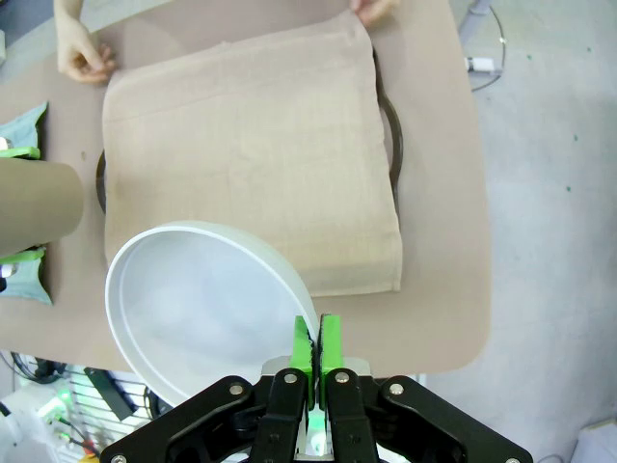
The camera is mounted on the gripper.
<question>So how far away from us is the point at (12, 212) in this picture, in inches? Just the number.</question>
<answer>7.1</answer>
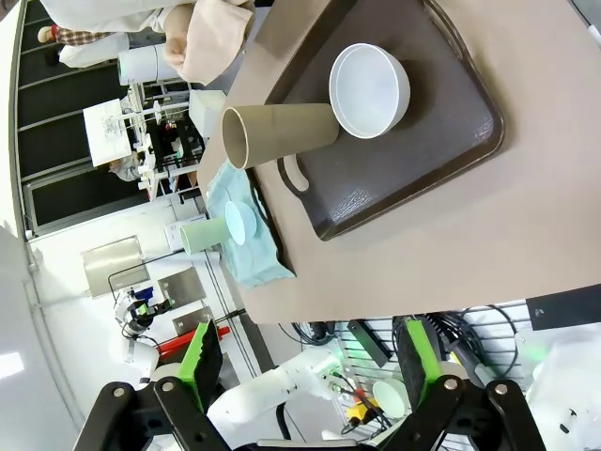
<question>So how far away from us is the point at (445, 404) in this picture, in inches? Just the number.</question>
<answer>3.1</answer>
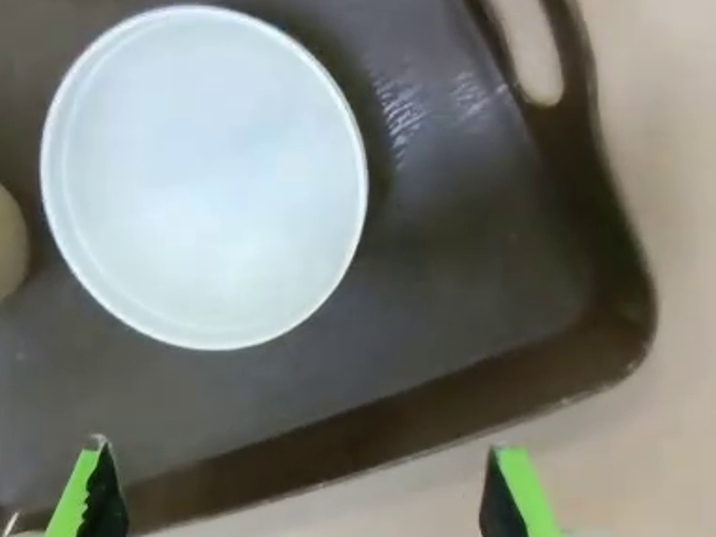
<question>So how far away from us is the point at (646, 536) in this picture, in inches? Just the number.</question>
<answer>10.9</answer>
